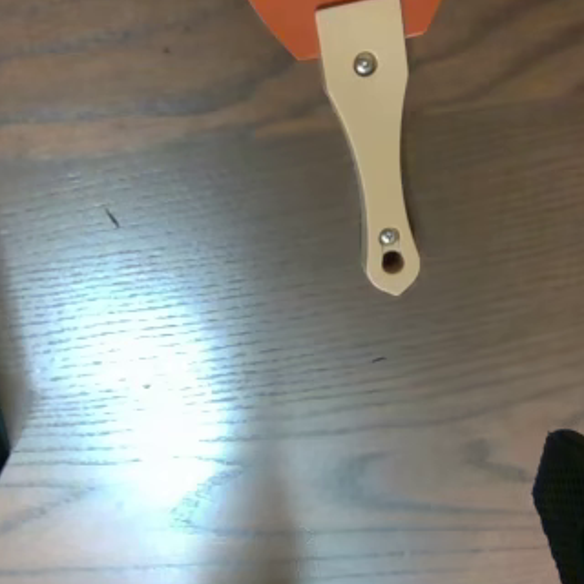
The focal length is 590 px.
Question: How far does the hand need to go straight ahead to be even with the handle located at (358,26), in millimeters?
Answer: About 178 millimeters along the axis.

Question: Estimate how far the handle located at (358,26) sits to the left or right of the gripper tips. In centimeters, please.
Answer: Should be 4.1 centimeters right.

